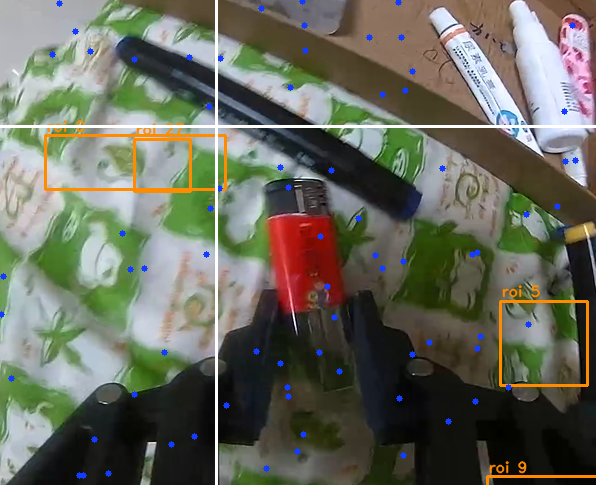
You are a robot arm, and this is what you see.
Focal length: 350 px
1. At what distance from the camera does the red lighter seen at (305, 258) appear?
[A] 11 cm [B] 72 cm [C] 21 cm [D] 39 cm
[A]
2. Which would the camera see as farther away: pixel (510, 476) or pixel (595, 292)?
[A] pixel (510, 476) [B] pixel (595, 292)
[B]
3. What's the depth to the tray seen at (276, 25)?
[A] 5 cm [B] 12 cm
[B]
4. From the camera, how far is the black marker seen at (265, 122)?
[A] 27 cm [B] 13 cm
[B]
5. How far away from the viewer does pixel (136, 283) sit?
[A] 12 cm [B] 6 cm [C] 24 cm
[A]
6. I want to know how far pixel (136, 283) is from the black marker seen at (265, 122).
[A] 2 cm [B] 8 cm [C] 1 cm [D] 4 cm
[B]
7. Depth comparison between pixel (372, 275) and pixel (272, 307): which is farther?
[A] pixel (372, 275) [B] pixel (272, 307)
[A]
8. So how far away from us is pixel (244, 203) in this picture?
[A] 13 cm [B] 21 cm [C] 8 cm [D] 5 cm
[A]
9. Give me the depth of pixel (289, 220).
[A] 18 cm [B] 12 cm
[B]
